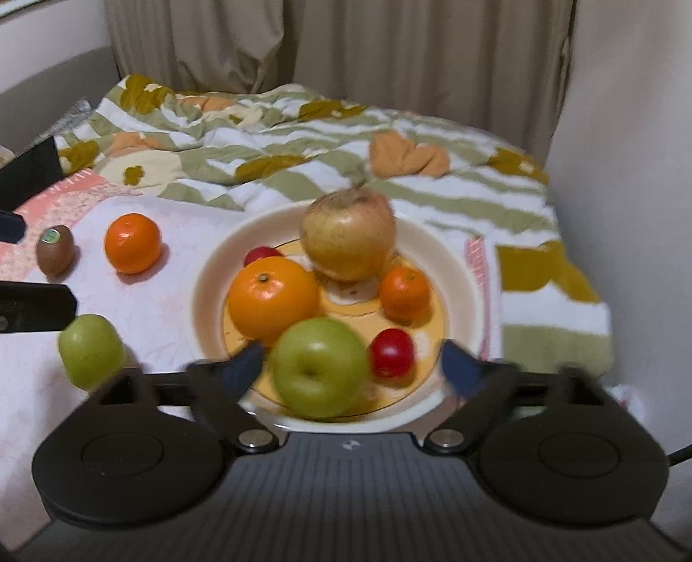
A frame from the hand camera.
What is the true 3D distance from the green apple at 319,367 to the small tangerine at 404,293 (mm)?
89 millimetres.
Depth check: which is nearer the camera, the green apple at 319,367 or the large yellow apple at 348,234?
The green apple.
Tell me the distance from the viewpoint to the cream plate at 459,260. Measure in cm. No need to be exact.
23 centimetres.
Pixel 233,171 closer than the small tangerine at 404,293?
No.
